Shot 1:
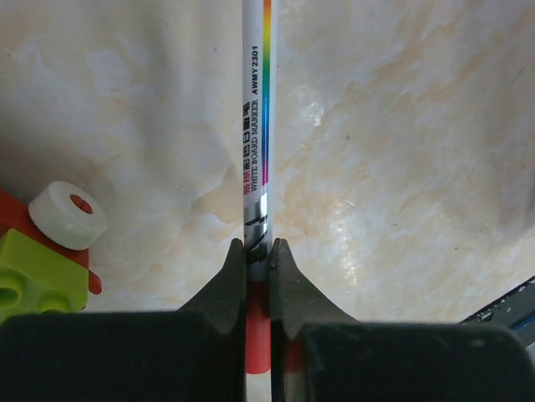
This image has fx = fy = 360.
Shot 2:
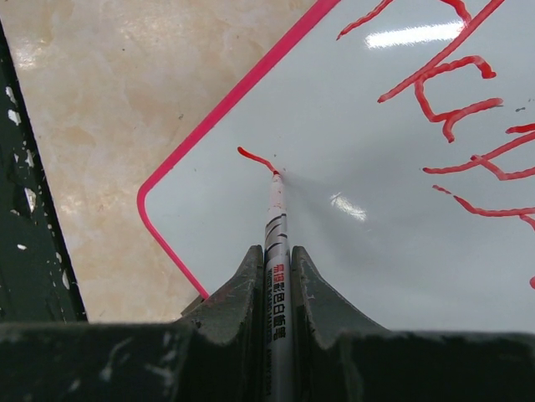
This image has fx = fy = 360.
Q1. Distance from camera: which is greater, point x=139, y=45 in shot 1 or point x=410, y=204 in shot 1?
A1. point x=410, y=204 in shot 1

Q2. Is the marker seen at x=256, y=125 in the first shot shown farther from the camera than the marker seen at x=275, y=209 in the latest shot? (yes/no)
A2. No

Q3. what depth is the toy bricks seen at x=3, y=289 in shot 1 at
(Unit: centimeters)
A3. 11

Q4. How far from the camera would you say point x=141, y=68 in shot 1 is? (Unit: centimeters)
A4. 14

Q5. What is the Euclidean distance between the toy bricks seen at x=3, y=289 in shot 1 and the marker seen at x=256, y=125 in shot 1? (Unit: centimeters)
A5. 9

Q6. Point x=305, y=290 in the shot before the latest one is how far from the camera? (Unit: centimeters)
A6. 9

